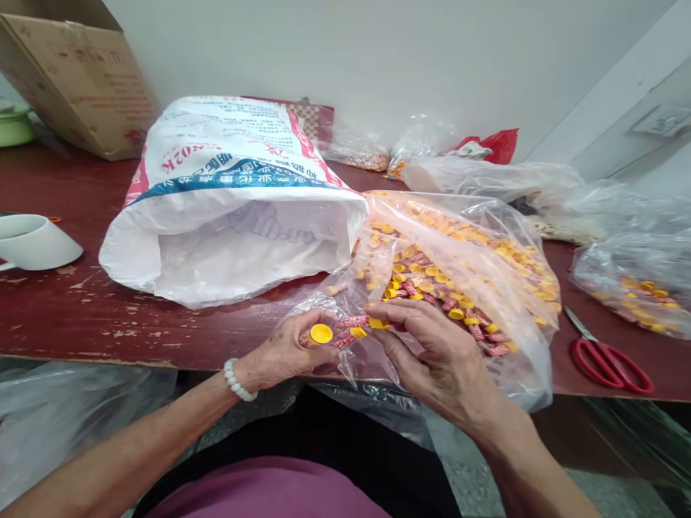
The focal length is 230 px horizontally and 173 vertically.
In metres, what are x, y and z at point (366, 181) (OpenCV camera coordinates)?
(0.095, -0.474, 1.055)

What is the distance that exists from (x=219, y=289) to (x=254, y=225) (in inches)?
9.39

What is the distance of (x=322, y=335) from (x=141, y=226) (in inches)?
14.37

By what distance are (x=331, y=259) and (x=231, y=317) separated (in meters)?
0.25

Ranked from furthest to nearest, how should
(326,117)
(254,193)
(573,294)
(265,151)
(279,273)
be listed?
(326,117)
(573,294)
(265,151)
(279,273)
(254,193)

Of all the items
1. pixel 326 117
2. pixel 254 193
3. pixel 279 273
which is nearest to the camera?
pixel 254 193

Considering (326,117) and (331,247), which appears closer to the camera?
(331,247)

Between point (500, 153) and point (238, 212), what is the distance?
3.301 feet

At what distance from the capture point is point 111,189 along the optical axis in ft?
1.88

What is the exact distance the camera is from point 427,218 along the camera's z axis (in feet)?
1.79

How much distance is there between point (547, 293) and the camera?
466 millimetres

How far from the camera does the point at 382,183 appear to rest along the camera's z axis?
1.03m

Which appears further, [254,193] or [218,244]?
[218,244]

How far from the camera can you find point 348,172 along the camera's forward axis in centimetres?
105.7

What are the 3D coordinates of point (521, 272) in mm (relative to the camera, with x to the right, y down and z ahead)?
(365, 37, 504)

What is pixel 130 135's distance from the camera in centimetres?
70.6

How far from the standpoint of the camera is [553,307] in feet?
1.45

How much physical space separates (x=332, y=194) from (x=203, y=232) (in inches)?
11.90

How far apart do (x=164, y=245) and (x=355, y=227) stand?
0.37 meters

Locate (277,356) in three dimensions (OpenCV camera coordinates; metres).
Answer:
(-0.068, 0.129, 0.219)

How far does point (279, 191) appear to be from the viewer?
0.35 m

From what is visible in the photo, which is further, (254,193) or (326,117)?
(326,117)

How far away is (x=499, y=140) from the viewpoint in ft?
2.86
